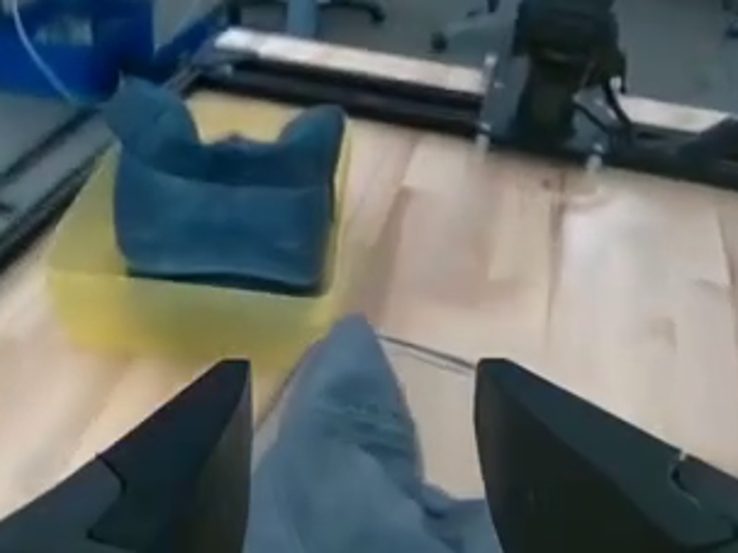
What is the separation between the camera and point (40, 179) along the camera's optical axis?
225.8 centimetres

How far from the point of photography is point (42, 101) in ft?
8.668

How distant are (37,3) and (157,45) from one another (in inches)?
18.77

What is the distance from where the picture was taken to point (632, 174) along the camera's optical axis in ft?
2.538

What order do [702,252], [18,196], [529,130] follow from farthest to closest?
[18,196]
[529,130]
[702,252]

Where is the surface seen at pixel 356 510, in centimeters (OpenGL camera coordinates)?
(-0.5, -8.3, -28.1)

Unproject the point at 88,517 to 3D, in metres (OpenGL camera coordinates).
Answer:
(-0.023, -0.020, -0.063)

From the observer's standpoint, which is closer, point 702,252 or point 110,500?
point 110,500

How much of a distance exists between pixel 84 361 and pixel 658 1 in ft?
12.879

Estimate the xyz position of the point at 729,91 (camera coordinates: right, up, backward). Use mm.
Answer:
(1336, 693, -3056)

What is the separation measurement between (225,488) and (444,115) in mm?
753

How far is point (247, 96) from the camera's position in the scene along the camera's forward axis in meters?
0.828

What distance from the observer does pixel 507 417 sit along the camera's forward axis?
3.68 inches

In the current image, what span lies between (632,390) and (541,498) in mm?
476

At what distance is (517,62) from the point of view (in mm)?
773

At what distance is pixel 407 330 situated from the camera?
1.831 ft

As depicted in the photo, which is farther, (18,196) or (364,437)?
(18,196)

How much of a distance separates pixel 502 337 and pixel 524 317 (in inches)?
1.22

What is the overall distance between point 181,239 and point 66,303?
0.084 meters

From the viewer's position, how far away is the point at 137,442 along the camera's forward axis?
0.078 m

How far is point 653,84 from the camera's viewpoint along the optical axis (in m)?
3.030

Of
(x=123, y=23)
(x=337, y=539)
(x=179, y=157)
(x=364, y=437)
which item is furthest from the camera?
(x=123, y=23)

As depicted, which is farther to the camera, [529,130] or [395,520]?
[529,130]
